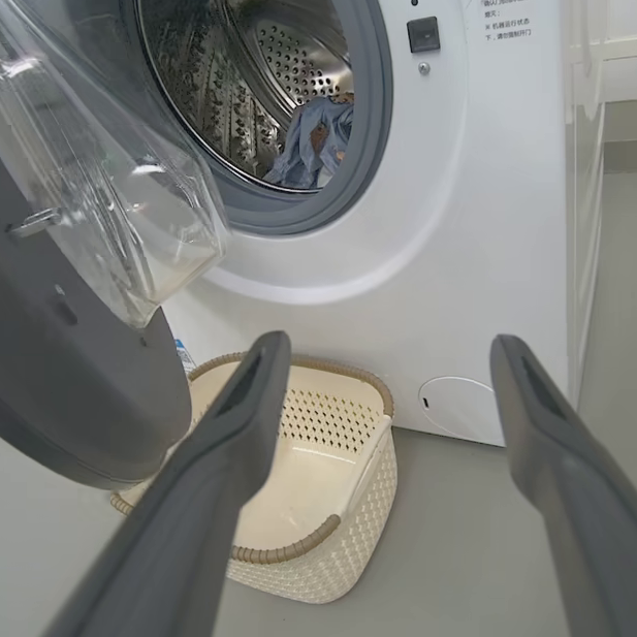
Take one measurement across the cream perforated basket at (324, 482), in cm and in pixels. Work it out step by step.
Real span ≈ 21.7 cm
Endpoints: (286, 597), (362, 371)
Span in the image = √((362 − 286)² + (597 − 371)²) = 238 px
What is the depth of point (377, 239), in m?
0.48
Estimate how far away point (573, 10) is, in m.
0.33
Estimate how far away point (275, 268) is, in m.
0.56
